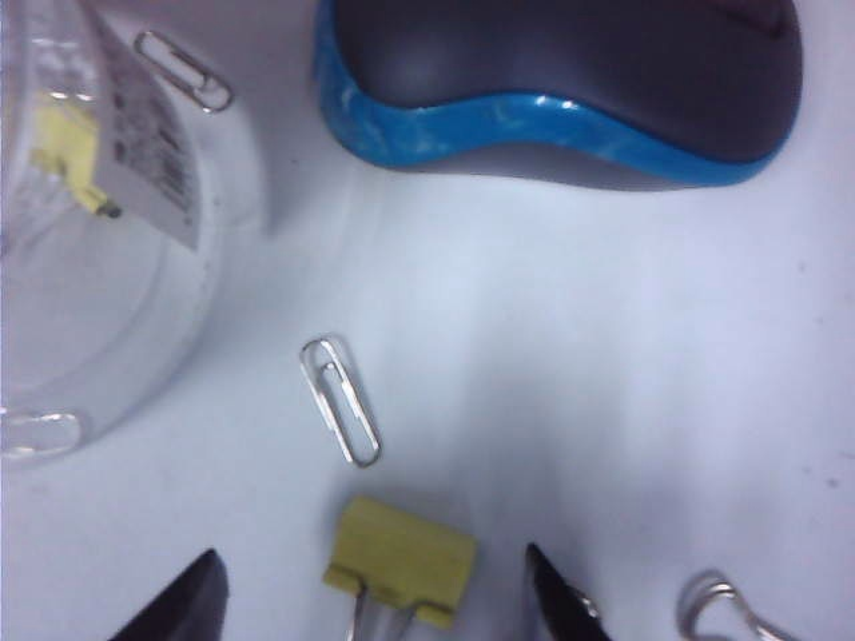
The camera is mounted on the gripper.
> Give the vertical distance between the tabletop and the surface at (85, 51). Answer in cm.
Relative to the tabletop, the height of the surface at (85, 51) is 4.7 centimetres.
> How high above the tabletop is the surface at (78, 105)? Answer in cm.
Measured up from the tabletop, the surface at (78, 105) is at 4.9 centimetres.
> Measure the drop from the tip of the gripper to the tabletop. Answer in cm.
The fingertips are 2.6 centimetres off the tabletop.
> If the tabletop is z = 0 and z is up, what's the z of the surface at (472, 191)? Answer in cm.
Relative to the tabletop, the height of the surface at (472, 191) is 0.0 centimetres.
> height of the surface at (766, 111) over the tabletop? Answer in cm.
The surface at (766, 111) is 2.0 centimetres above the tabletop.
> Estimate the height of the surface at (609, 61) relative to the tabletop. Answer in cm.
Relative to the tabletop, the height of the surface at (609, 61) is 3.3 centimetres.
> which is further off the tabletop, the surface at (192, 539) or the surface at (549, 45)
Of the surface at (192, 539) and the surface at (549, 45), the surface at (549, 45) is higher.
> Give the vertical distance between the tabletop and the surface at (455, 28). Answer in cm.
The surface at (455, 28) is 3.5 centimetres above the tabletop.
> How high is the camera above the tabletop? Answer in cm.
The camera is 12.6 centimetres above the tabletop.
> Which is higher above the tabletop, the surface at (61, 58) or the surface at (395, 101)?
The one that's higher is the surface at (61, 58).
